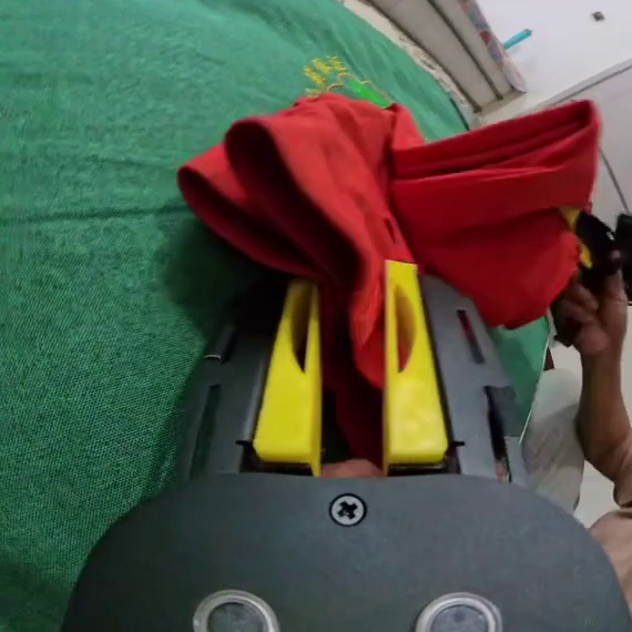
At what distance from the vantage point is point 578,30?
1.121 meters

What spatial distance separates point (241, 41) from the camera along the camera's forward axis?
18.2 cm

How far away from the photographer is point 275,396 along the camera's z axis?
79 millimetres

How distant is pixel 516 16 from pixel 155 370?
316.2 centimetres

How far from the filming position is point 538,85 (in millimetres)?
1535

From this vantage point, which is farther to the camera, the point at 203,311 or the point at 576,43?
the point at 576,43

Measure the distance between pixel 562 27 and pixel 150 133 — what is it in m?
3.036

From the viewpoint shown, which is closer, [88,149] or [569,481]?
[88,149]

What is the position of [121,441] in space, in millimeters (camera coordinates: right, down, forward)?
(-67, 45, 93)

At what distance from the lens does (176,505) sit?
53mm

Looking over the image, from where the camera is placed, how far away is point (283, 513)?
0.052m

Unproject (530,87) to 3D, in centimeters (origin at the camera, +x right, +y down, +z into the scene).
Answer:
(161.6, -171.8, 158.0)

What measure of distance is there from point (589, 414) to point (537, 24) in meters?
2.914

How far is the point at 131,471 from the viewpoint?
3.64 inches

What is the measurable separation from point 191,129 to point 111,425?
14.0 centimetres

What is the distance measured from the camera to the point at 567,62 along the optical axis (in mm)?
1307

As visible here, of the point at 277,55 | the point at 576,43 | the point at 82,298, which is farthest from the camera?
the point at 576,43

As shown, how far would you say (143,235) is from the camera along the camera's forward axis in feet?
0.374

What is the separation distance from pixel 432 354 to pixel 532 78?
2.811 metres

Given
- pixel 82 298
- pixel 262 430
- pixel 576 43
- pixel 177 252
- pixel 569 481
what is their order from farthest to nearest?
pixel 576 43
pixel 569 481
pixel 177 252
pixel 82 298
pixel 262 430

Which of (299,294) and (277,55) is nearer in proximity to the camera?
(299,294)

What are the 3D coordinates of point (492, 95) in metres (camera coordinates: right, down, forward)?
(1.304, -1.629, 1.701)
